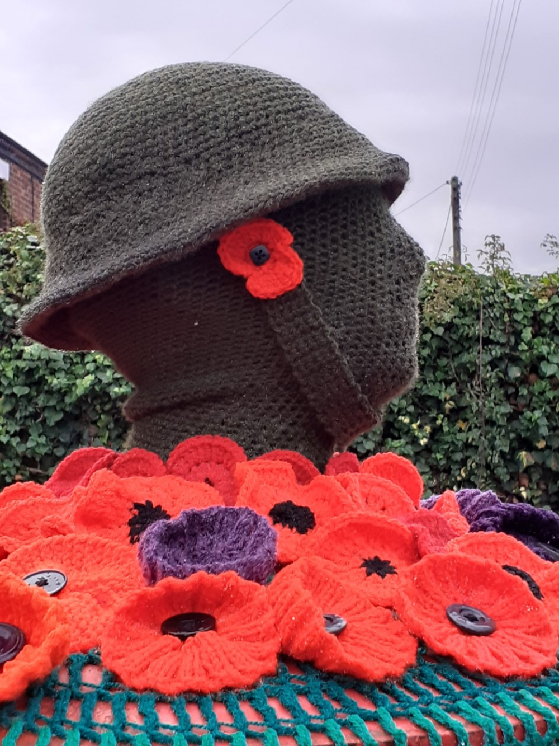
Q1. Hey, how wide's the knitted face covering?
A1. 0.207 m

Q2. So how long's the purple knitted yarn at [209, 545]?
A2. 0.080 m

Q3. What is the maximum extent of the red knitted yarn at [201, 651]?
A3. 0.091 m

